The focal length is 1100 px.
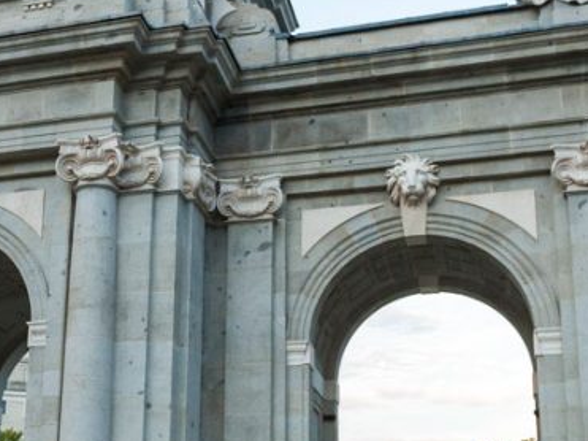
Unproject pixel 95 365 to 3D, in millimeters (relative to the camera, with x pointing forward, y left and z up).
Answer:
(17792, 3247, -2375)

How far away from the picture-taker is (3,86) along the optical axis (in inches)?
791

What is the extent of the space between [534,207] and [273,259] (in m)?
4.64

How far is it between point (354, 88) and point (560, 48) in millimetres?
3563

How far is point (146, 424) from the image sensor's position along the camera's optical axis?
17.9 m

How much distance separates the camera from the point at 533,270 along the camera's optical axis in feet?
65.7

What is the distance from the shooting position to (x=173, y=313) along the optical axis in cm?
1858

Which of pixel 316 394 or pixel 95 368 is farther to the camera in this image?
pixel 316 394

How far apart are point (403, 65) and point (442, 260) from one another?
12.6ft

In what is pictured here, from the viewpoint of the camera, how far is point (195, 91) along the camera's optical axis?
798 inches

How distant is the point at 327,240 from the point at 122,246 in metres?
4.00

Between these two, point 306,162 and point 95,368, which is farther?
point 306,162

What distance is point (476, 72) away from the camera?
20.8 meters

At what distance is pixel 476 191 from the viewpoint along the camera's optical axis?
20666 millimetres

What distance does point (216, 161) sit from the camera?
70.6 ft

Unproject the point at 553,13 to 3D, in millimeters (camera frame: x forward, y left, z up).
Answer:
(21275, -4558, 3643)

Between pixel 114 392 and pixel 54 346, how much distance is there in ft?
4.76

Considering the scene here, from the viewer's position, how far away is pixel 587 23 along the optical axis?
2049 centimetres

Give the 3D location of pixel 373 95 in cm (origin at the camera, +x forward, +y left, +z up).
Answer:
(2118, -140, 226)

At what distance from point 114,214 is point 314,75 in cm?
476
